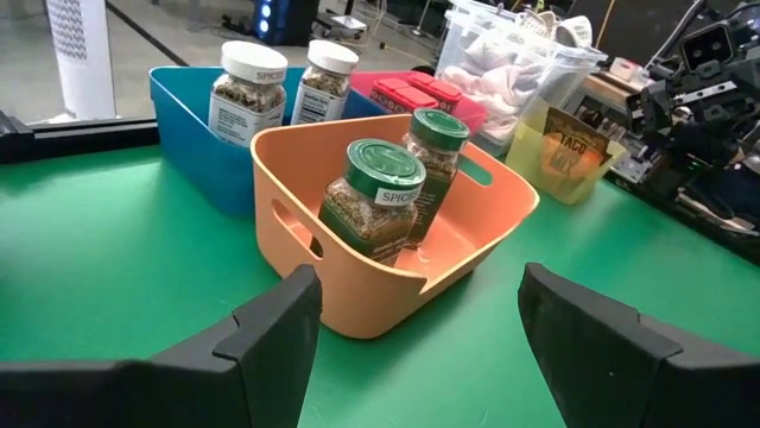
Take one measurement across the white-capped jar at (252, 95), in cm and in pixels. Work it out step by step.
Actual size ≈ 5.1 cm
Opposite edges: (213, 88), (285, 101)
Size in the image = √((285 - 213)² + (101 - 88)²) = 73 px
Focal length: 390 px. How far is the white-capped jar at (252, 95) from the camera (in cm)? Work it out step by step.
Depth = focal length × actual size / size in the image = 390 × 5.1 / 73 = 27.2 cm
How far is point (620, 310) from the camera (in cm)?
7.4
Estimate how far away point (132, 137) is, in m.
0.316
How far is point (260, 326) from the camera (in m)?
0.069
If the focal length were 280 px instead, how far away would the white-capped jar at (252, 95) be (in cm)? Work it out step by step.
Depth = focal length × actual size / size in the image = 280 × 5.1 / 73 = 19.6 cm
